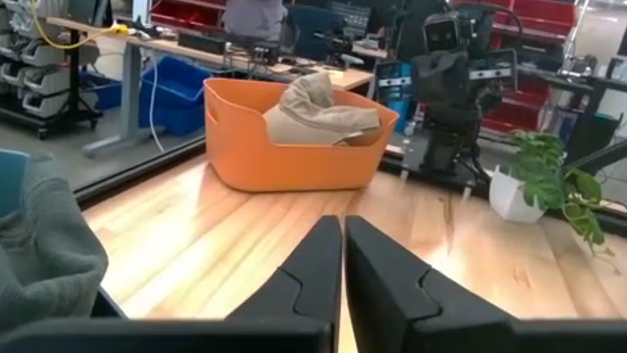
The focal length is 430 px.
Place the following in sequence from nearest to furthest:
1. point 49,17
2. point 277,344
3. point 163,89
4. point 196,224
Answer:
point 277,344 < point 196,224 < point 49,17 < point 163,89

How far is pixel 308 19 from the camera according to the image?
2.812m

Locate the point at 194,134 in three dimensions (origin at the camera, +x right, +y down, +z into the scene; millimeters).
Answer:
(-912, -320, 3252)

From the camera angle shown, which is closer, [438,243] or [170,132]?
[438,243]

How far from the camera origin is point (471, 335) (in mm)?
46

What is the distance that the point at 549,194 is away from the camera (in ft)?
1.880

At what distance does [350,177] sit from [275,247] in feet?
0.643

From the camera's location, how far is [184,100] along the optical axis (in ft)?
10.193

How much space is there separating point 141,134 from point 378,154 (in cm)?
279.0

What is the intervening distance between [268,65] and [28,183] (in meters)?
1.962

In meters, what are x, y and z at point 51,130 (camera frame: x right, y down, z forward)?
(-1.741, -0.304, 2.781)

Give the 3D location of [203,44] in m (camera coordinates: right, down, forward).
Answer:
(-0.592, -0.709, 2.270)

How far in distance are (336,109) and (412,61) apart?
124 millimetres

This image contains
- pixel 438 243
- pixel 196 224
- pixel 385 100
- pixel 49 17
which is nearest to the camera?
pixel 196 224

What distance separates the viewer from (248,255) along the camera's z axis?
43.7cm

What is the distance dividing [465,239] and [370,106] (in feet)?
0.871

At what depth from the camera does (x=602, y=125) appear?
3812mm

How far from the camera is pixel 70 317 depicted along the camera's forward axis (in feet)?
0.612

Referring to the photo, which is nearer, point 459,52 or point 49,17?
point 459,52

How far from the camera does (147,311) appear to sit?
1.101ft

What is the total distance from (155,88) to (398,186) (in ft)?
8.854

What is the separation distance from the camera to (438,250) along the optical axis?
52.6 centimetres

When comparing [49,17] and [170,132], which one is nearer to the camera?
[49,17]
